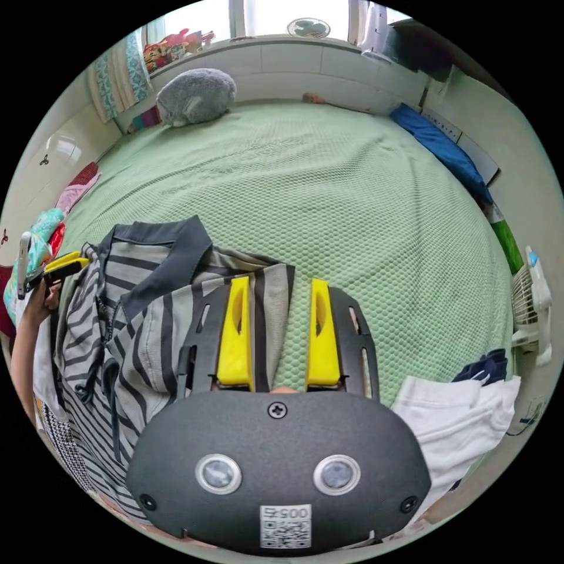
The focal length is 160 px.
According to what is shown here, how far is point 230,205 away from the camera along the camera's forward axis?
0.226m

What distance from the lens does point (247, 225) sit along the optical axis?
0.690 feet

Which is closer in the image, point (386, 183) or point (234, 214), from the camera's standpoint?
point (234, 214)

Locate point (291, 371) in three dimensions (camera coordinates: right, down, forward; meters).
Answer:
(0.007, 0.082, 0.146)

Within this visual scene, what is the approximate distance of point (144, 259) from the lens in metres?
0.193

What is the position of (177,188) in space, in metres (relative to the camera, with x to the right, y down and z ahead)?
(-0.222, -0.202, 0.265)

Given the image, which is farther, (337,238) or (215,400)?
(337,238)

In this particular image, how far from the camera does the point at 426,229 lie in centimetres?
21.9

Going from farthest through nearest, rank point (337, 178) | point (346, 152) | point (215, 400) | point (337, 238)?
point (346, 152) > point (337, 178) > point (337, 238) > point (215, 400)

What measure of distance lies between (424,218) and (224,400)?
37.9 centimetres

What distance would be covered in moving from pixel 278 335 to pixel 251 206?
0.183 meters

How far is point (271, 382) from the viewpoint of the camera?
0.443 ft

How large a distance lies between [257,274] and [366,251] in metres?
0.140

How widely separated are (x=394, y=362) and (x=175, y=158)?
0.667 meters

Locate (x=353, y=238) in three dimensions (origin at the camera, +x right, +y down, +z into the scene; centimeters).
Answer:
(9.2, -6.2, 20.0)

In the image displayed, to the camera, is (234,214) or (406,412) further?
(234,214)

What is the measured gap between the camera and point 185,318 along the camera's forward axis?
0.159m

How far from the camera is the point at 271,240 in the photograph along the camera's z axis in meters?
0.200

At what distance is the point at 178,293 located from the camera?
6.65 inches

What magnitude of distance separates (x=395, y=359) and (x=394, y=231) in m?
0.180

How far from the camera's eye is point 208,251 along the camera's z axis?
18.5 cm

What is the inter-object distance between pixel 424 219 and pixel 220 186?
38.1 centimetres

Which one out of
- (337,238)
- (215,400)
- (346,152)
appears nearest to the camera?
(215,400)
